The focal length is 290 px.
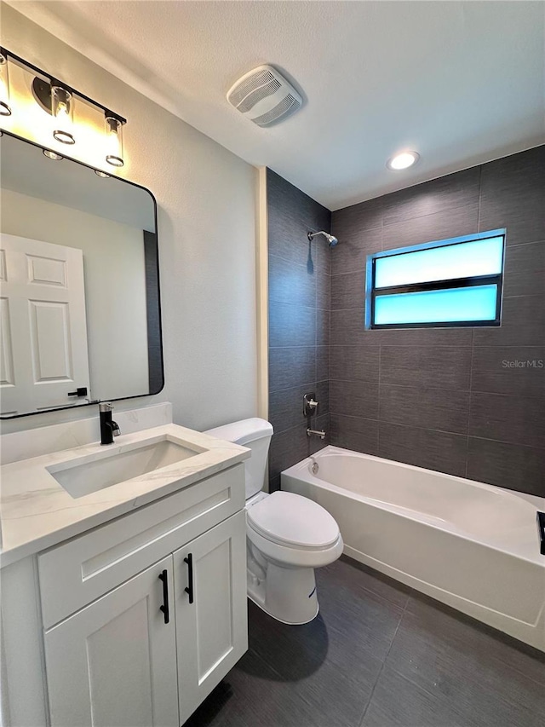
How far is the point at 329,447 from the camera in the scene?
2.61m

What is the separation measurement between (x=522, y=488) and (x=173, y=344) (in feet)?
7.49

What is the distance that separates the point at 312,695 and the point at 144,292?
1788 millimetres

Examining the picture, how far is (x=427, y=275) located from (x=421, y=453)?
1.33m

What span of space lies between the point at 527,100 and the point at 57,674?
2.63 metres

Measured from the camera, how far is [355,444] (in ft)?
8.23

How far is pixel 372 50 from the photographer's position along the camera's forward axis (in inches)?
43.8

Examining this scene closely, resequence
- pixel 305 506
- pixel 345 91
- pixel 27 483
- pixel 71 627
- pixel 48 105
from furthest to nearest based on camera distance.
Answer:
pixel 305 506, pixel 345 91, pixel 48 105, pixel 27 483, pixel 71 627

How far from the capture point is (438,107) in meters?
1.38

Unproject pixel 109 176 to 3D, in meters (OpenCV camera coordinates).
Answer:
(-0.67, -0.76, 1.19)

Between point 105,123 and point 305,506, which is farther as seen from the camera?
point 305,506

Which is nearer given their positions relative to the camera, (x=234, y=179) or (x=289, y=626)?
(x=289, y=626)

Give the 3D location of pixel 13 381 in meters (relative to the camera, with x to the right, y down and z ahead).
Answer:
(-0.89, 0.06, 1.00)

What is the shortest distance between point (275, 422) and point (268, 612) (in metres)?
1.02

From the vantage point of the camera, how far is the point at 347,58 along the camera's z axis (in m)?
1.14

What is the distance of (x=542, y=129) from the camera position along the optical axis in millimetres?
1546

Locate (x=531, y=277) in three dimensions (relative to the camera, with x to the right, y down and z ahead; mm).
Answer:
(1550, -514, 1742)

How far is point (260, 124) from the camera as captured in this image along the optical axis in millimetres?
1426

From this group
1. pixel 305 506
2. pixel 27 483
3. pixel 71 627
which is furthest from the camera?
pixel 305 506

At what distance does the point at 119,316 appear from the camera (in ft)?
4.15

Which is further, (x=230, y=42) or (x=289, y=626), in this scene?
(x=289, y=626)

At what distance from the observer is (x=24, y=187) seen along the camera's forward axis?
1.00 m

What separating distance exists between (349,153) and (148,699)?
251 cm
